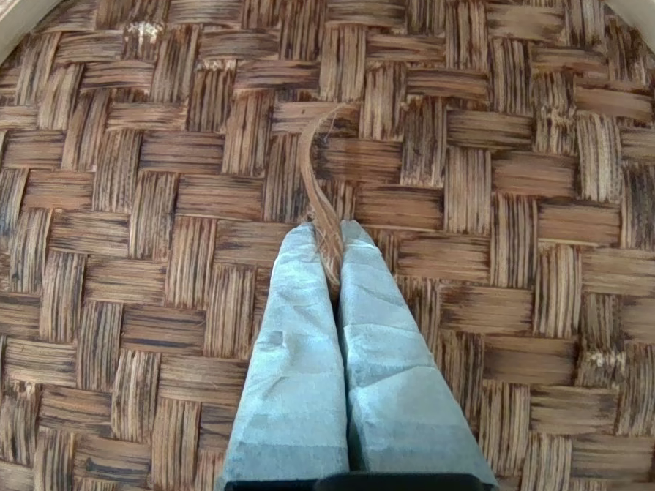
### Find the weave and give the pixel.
(109, 198)

